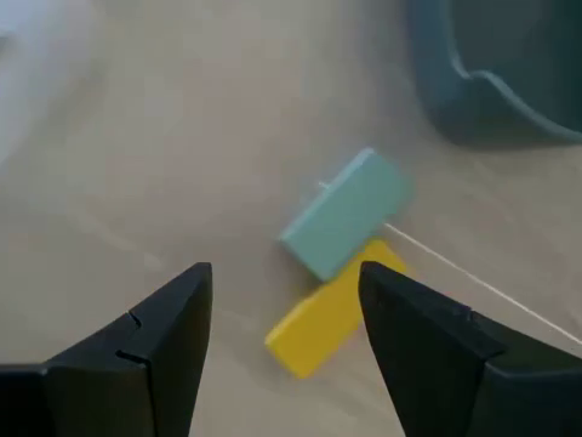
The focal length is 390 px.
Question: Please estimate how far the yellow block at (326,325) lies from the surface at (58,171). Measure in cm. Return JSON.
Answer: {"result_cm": 15.1}

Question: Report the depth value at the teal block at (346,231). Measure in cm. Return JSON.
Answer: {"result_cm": 17.7}

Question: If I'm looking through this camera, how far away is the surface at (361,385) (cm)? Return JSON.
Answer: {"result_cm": 19.6}

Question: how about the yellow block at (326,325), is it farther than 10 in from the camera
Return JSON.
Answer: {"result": false}

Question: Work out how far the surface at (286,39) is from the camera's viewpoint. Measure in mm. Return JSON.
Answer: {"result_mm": 197}

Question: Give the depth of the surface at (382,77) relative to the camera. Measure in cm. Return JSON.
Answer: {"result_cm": 20.0}

